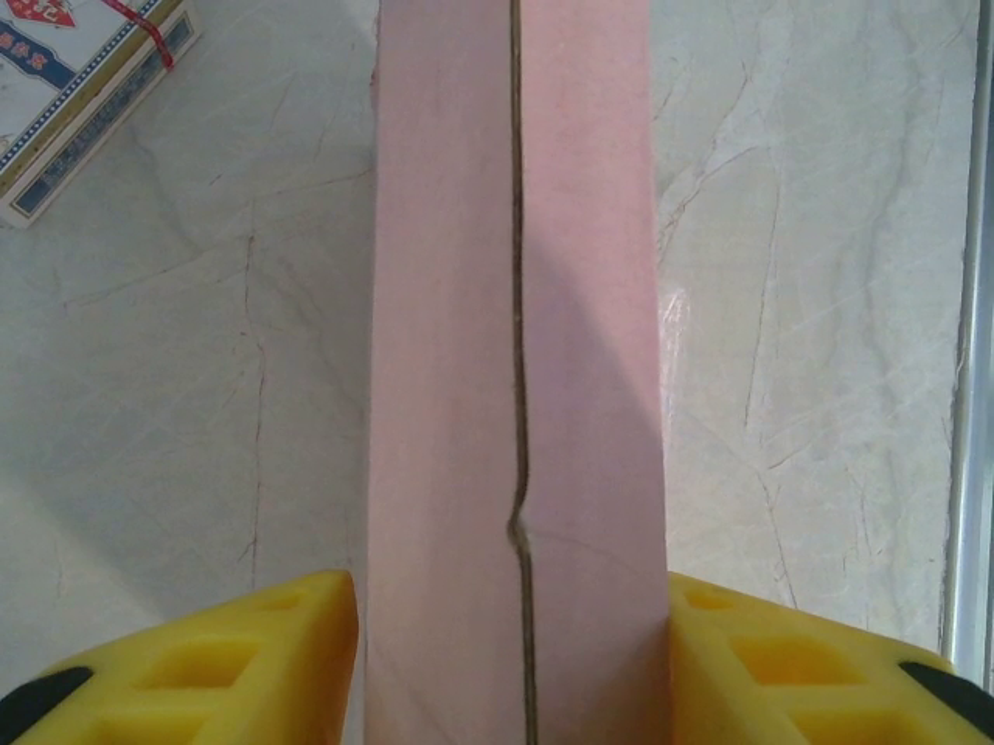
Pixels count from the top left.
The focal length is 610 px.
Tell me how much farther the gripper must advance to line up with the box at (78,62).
Roughly 5.1 in
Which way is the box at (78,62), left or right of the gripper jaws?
Left
